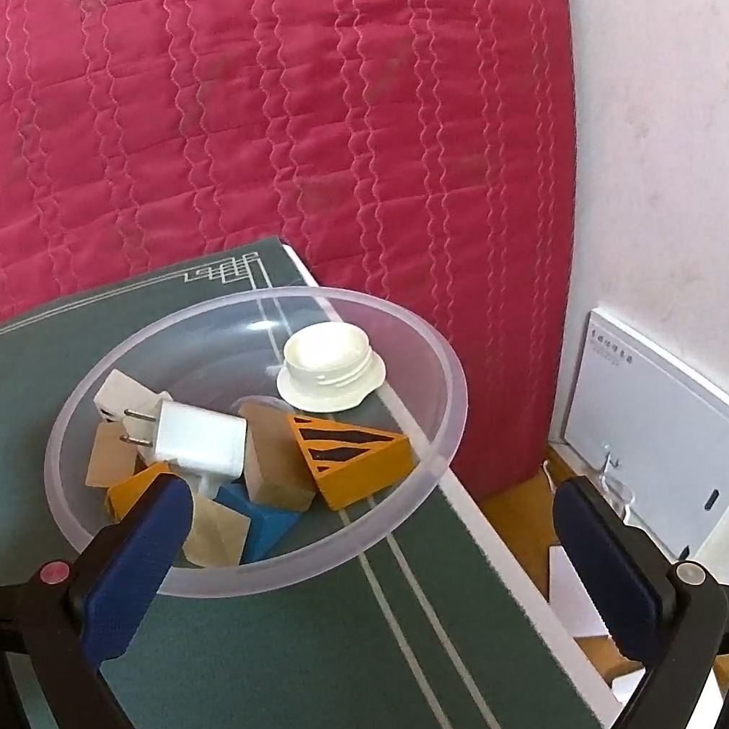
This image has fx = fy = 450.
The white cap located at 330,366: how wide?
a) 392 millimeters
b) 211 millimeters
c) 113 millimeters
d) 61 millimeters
d)
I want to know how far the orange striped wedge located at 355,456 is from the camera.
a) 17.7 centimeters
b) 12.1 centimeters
a)
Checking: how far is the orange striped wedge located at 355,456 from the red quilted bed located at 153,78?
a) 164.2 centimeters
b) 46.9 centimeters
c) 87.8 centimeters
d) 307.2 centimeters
b)
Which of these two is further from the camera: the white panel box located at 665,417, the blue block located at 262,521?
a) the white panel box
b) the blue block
a)
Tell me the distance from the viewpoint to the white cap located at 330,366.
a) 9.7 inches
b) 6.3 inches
a)
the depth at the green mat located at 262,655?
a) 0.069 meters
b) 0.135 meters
b)
